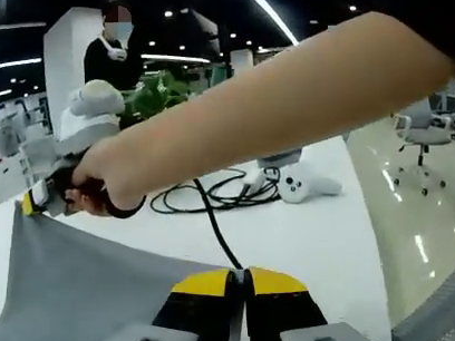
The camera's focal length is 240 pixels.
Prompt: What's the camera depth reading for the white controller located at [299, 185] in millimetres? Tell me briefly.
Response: 474 millimetres or so.

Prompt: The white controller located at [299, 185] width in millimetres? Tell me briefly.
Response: Probably around 64 millimetres.

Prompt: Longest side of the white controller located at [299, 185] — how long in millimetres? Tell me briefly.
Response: 103 millimetres or so.

